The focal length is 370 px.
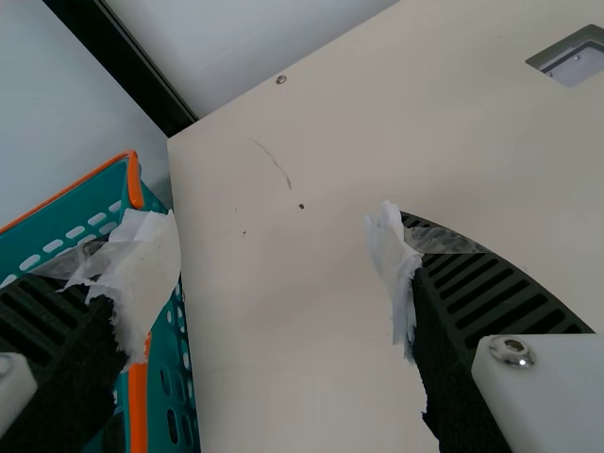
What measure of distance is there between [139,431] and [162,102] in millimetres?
383

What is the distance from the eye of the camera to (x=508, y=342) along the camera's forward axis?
0.220ft

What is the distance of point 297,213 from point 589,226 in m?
0.210

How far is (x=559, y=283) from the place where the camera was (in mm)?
221

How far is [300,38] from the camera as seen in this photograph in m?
0.498

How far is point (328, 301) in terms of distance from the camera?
269 millimetres

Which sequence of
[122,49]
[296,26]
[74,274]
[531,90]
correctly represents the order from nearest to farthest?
[74,274] → [531,90] → [122,49] → [296,26]

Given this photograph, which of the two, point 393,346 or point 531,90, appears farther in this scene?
point 531,90

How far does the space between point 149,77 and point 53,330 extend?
1.391 ft

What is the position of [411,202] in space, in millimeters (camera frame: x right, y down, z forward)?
(86, -14, 290)

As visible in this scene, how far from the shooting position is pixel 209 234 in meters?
0.355

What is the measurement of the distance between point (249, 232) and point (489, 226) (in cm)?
19.5

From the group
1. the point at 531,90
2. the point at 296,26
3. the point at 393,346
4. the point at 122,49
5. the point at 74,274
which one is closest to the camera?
the point at 74,274

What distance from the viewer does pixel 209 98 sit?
51.8 cm

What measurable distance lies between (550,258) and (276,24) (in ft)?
1.375

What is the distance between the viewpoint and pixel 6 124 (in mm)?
459

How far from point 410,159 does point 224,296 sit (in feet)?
0.642

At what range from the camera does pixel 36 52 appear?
0.414 metres

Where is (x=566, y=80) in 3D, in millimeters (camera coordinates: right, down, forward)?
(219, -116, 301)

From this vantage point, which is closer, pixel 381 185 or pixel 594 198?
pixel 594 198

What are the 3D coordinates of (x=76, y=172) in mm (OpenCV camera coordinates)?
(-328, -70, 532)

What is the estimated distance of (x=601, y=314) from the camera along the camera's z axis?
8.05 inches

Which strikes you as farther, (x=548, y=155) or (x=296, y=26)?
(x=296, y=26)
